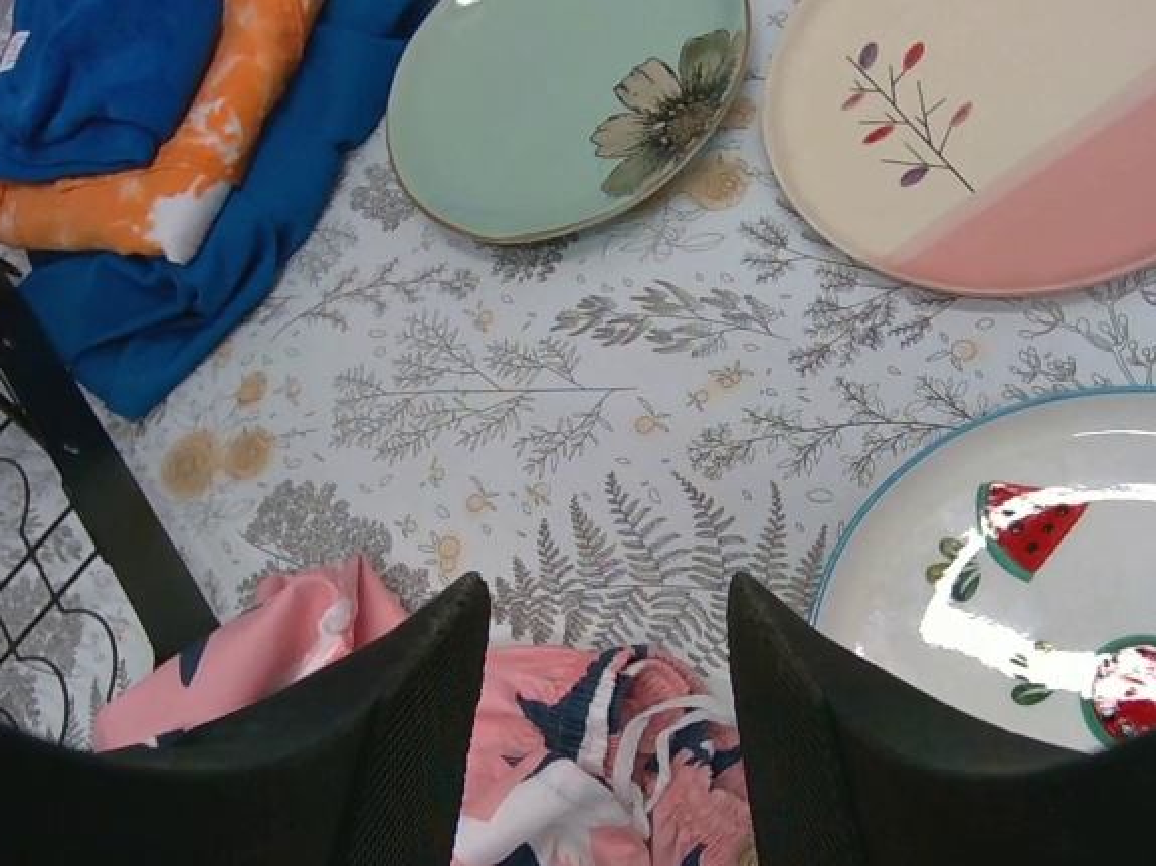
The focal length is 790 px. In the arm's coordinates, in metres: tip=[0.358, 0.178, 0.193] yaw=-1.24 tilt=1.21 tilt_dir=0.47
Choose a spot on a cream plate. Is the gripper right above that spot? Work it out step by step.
Cream plate: pixel (1050, 571)
Spot straight below the gripper: (762, 672)
Gap right in the picture: about 0.104 m
Gap up in the picture: about 0.029 m
Picture right, in the arm's axes = (cos(yaw), sin(yaw)) = (cos(-1.24), sin(-1.24)) = (0.325, -0.946)
Picture up, in the arm's axes = (-sin(yaw), cos(yaw)) = (0.946, 0.325)
Move = gap right * picture right + gap up * picture up = 0.104 * (0.325, -0.946) + 0.029 * (0.946, 0.325) = (0.061, -0.089) m
Target = tip + move = (0.358, 0.178) + (0.061, -0.089) = (0.419, 0.089) m
Distance to move = sqrt(0.061^2 + (-0.089)^2) = 0.108 m
Lined up (within 0.02 m)? 0.108 >= 0.02, so no
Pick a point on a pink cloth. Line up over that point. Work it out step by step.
Pink cloth: pixel (314, 615)
Spot straight below the gripper: (762, 672)
Gap right in the picture: about -0.172 m
Gap up in the picture: about 0.022 m
Picture right, in the arm's axes = (cos(yaw), sin(yaw)) = (cos(-1.24), sin(-1.24)) = (0.325, -0.946)
Picture up, in the arm's axes = (-sin(yaw), cos(yaw)) = (0.946, 0.325)
Move = gap right * picture right + gap up * picture up = -0.172 * (0.325, -0.946) + 0.022 * (0.946, 0.325) = (-0.035, 0.170) m
Target = tip + move = (0.358, 0.178) + (-0.035, 0.170) = (0.323, 0.348) m
Distance to move = sqrt((-0.035)^2 + 0.170^2) = 0.174 m
Already lined up (within 0.02 m)? 0.174 >= 0.02, so no
